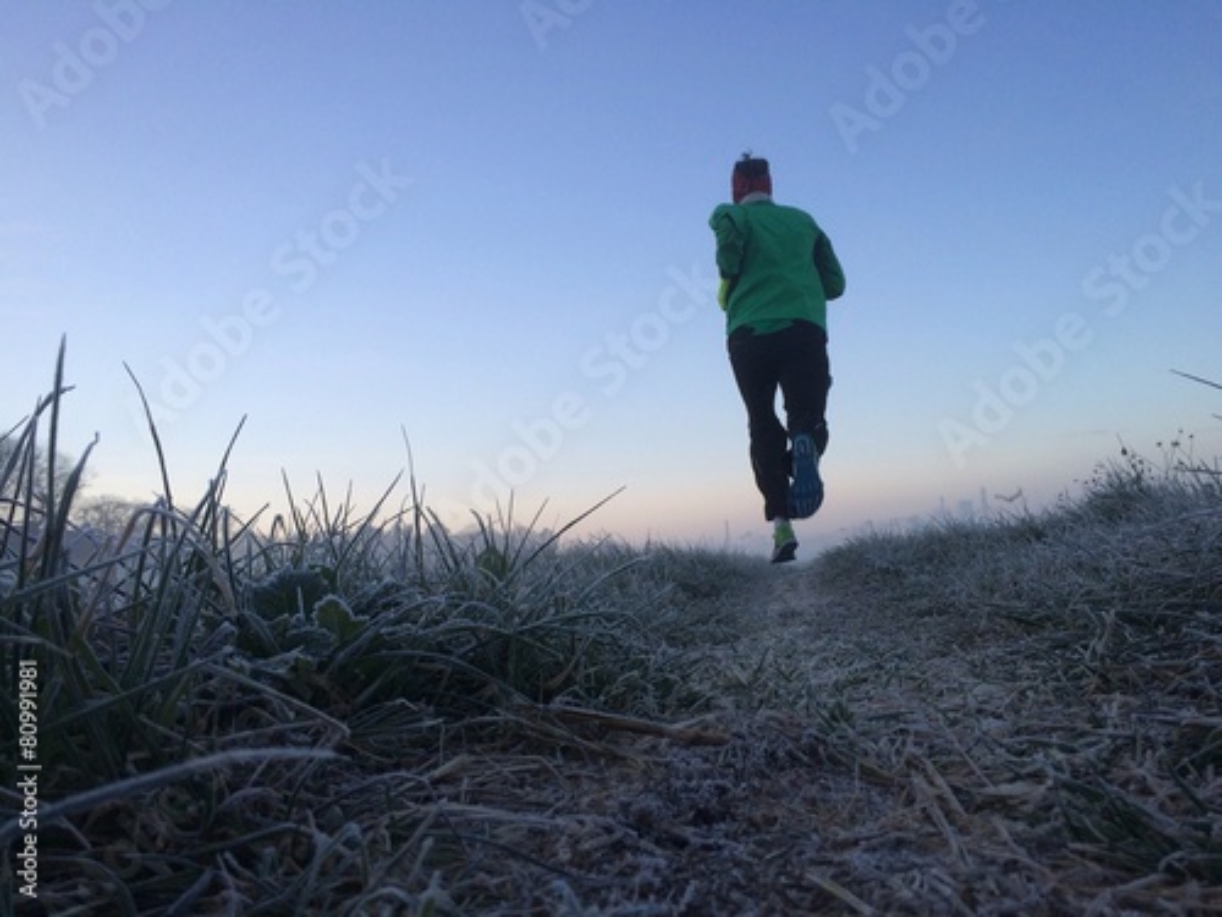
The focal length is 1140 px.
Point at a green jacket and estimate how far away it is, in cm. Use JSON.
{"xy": [773, 265], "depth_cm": 469.3}
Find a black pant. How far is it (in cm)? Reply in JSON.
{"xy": [797, 390], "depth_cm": 467.2}
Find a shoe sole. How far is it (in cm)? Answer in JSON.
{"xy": [805, 480], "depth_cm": 464.8}
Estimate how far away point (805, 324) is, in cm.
467.2
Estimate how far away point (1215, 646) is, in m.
2.317
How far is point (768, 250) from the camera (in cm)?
469.8
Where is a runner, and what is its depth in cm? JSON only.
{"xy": [778, 341], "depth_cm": 468.4}
